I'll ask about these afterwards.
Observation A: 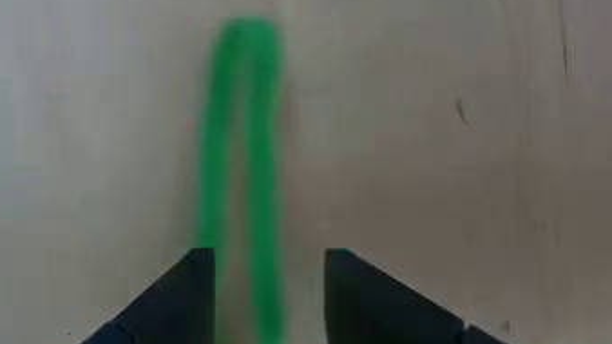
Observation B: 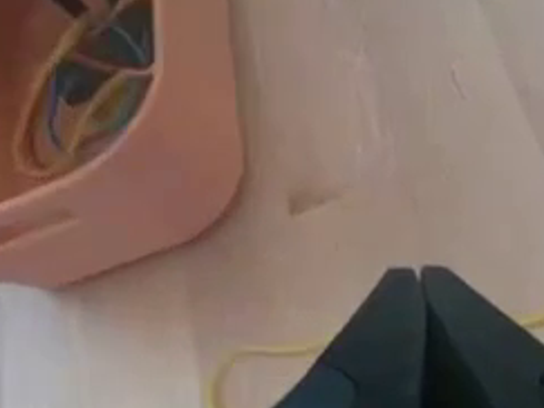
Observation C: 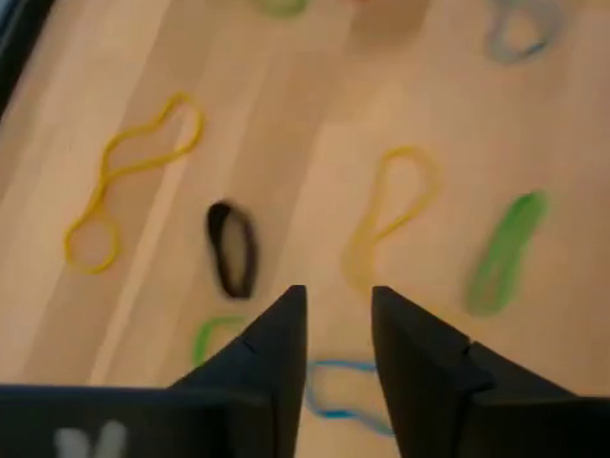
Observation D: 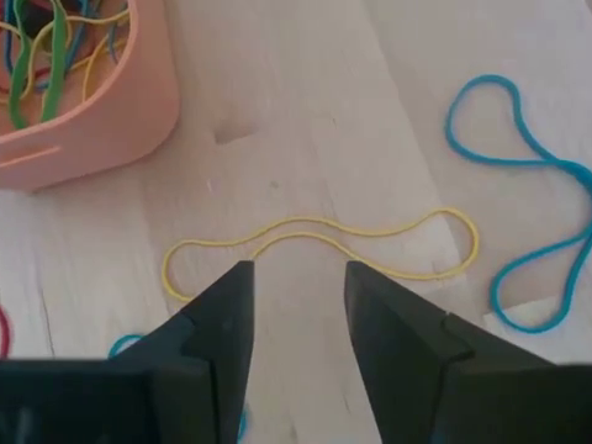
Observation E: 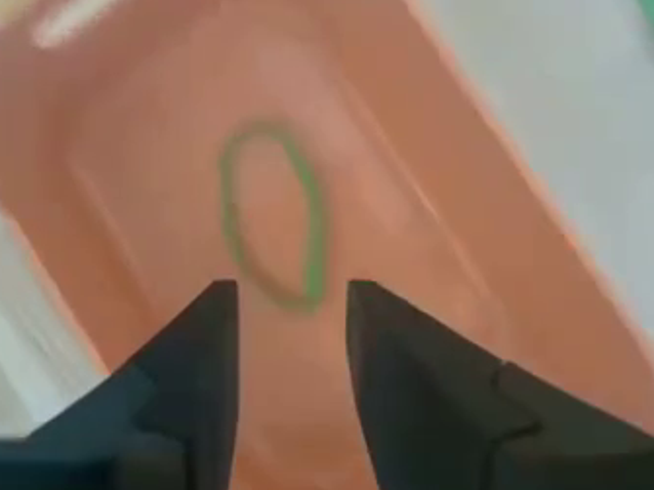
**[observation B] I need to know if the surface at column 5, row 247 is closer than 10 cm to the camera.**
No

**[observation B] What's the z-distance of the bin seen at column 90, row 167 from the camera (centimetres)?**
Close to 22.4 cm.

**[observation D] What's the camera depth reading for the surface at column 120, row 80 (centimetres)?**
I'd estimate 13.1 cm.

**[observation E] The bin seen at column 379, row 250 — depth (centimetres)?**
That's 24.8 cm.

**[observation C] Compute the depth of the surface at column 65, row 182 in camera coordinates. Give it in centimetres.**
Around 27.7 cm.

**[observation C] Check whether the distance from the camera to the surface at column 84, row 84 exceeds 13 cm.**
Yes

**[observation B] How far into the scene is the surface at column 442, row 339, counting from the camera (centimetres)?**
It's roughly 8.4 cm from the lens.

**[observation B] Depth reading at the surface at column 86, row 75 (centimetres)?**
Somewhere near 34.8 cm.

